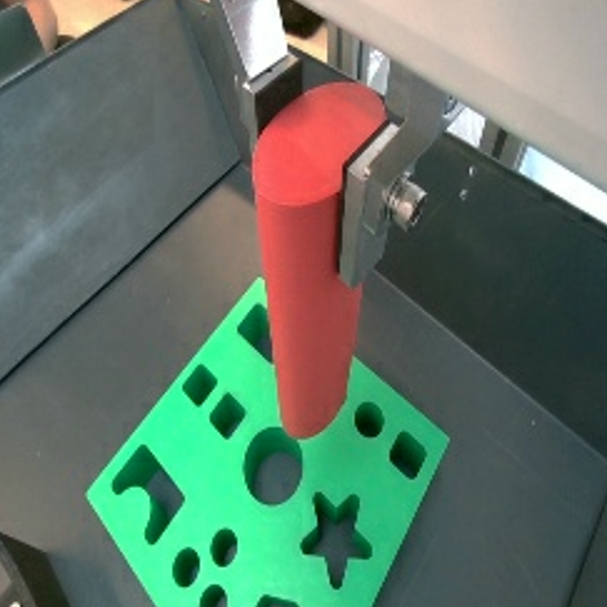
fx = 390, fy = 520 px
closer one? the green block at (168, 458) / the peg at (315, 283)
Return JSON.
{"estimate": "peg"}
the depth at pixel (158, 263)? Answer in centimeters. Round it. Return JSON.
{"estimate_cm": 51}
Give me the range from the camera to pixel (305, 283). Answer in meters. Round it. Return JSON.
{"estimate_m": 0.14}
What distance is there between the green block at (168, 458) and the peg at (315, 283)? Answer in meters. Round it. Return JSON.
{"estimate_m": 0.27}
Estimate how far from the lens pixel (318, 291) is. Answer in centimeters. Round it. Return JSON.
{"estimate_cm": 14}
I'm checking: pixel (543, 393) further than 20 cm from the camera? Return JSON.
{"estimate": true}
